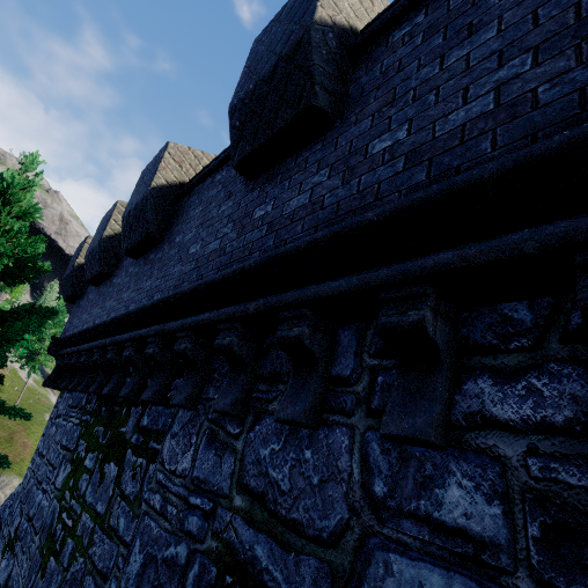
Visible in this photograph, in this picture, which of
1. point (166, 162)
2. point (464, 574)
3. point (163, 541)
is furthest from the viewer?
point (166, 162)

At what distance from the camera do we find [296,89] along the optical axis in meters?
3.41

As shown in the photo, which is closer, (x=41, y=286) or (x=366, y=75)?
(x=366, y=75)

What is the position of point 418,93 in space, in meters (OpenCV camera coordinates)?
(0.87, -1.38, 2.63)

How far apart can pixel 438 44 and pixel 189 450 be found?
425 centimetres

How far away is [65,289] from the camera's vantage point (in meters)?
11.4

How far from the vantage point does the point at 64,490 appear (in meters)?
6.62

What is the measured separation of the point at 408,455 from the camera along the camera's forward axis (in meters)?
2.08

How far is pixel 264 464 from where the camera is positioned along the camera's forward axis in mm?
2959

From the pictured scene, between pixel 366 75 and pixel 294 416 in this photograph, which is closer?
pixel 294 416

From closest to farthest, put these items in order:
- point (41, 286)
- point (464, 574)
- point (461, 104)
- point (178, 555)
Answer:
point (464, 574) < point (461, 104) < point (178, 555) < point (41, 286)

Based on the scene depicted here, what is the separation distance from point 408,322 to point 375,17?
3240 millimetres

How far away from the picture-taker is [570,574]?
4.46ft

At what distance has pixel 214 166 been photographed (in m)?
5.54

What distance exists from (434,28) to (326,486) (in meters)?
3.36

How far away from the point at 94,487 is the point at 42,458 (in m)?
4.53

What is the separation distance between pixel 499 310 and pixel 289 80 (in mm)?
2757

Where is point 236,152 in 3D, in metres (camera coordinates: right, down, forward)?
(-0.61, -1.52, 4.16)

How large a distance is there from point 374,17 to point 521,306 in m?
3.27

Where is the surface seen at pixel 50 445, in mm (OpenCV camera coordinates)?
(-5755, 3610, 8790)

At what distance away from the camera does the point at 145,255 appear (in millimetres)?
6950

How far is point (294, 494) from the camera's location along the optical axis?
8.49 ft

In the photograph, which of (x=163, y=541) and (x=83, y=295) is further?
(x=83, y=295)
